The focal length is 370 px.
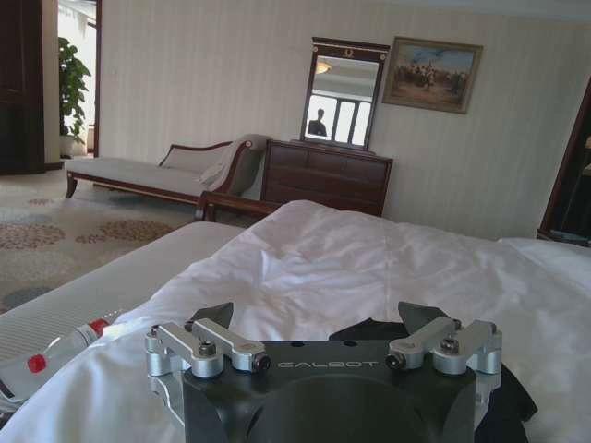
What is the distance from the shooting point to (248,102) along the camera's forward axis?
3.696 metres

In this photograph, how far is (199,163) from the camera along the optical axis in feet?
12.415

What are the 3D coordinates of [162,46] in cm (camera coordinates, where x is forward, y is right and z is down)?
(370.9, -137.8, -185.8)

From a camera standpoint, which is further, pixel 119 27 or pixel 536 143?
pixel 119 27

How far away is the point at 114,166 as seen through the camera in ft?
11.367

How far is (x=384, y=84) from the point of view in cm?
343.4

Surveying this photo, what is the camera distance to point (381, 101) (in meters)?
3.477

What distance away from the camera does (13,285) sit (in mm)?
1871

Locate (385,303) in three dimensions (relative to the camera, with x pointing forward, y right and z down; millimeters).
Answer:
(838, 206, 176)

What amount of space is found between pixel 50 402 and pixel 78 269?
203.8 cm

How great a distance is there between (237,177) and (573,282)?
2591mm

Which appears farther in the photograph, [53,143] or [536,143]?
[53,143]

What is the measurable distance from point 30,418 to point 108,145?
4250 millimetres

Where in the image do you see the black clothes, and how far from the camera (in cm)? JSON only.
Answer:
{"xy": [366, 328], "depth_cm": 65.5}

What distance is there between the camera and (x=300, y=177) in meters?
3.298

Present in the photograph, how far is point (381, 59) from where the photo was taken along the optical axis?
3365 mm

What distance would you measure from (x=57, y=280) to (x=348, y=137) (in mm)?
2696

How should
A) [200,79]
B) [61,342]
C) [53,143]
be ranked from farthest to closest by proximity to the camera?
[53,143]
[200,79]
[61,342]
